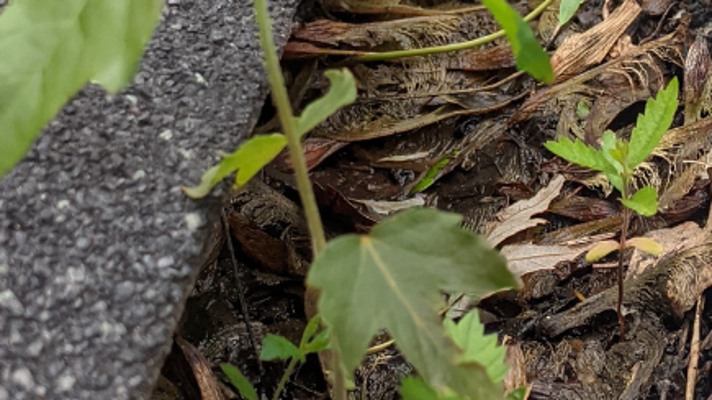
1. Straight-line distance, the large green leaf at (64, 25) to the young plant stem at (310, 212) (inches)? Leave out the unit.
2.4
2. Which one is more distant from the lens: the maple seedling at (624, 168) or the large green leaf at (64, 25)?
maple seedling
